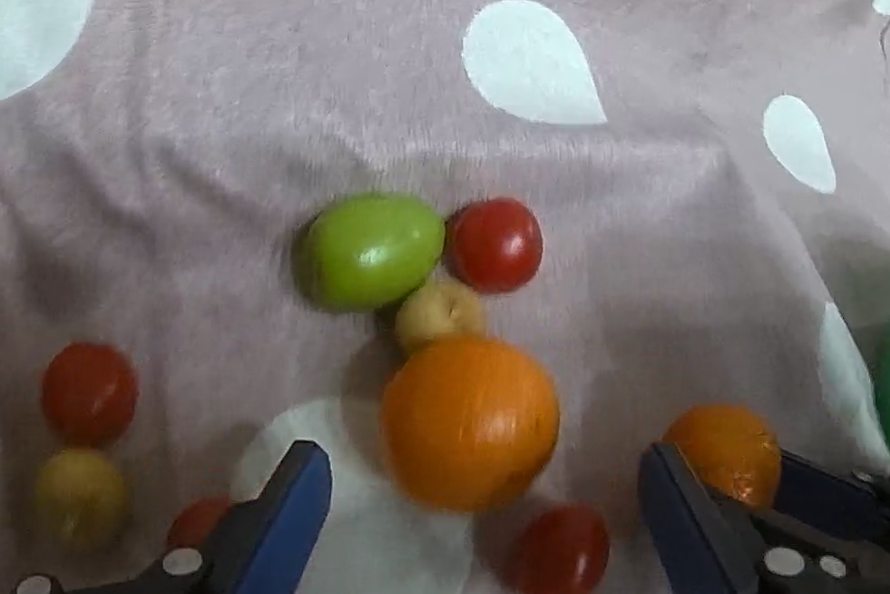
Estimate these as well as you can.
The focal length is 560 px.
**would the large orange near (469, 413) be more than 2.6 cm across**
yes

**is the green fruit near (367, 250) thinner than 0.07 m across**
yes

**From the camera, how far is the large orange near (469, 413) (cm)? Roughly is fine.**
12 cm

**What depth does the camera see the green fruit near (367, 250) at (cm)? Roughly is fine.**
15 cm

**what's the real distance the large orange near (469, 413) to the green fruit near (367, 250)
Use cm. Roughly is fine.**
5 cm

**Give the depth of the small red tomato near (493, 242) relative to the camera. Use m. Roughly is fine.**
0.17 m

